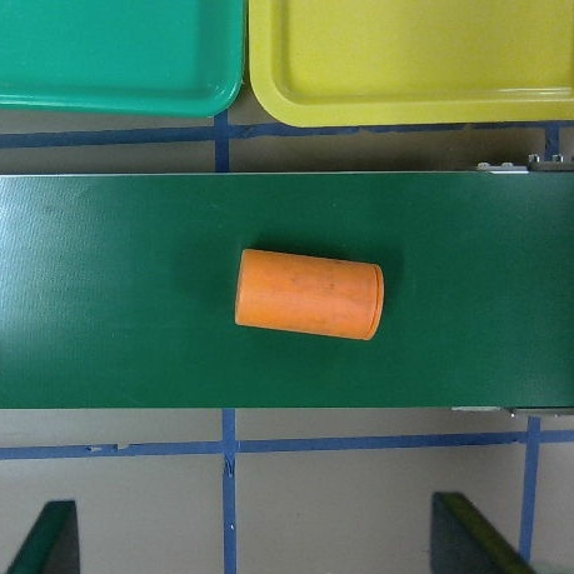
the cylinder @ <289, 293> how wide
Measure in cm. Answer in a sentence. That'd be about 4.4 centimeters.
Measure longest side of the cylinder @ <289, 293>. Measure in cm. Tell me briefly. Probably 8.2 centimeters.
